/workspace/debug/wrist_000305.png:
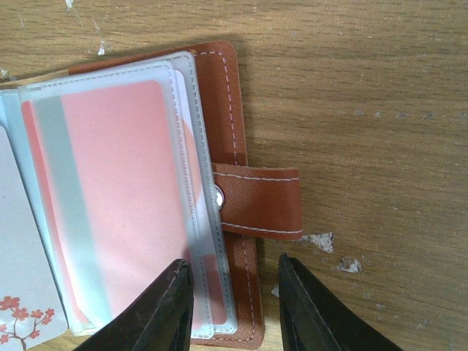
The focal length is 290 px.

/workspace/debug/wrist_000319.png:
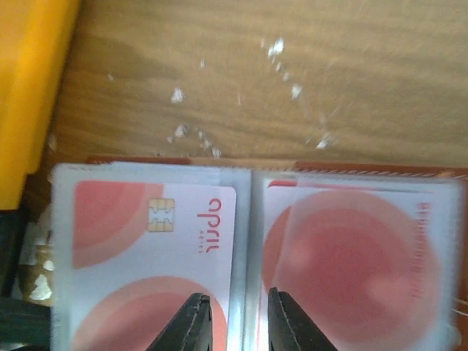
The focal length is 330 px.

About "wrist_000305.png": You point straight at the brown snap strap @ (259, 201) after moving 1 centimeter to the right and 3 centimeters up.
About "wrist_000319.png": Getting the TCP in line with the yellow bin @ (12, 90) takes 9 centimeters to the left and 5 centimeters up.
